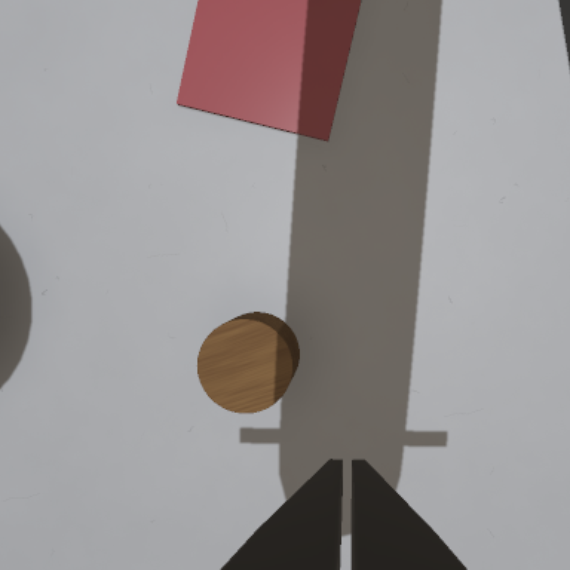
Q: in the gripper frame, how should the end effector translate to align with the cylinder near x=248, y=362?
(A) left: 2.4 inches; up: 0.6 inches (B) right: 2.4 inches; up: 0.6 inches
(A) left: 2.4 inches; up: 0.6 inches
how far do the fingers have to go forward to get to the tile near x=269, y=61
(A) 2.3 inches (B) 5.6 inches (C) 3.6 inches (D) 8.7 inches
(B) 5.6 inches
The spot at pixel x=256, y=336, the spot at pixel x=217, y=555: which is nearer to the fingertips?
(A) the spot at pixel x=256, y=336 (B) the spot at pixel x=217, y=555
(A) the spot at pixel x=256, y=336
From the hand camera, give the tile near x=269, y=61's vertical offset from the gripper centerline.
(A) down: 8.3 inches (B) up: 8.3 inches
(B) up: 8.3 inches
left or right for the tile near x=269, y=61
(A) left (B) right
(A) left
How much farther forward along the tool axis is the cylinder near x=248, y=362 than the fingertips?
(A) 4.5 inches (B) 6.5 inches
(A) 4.5 inches
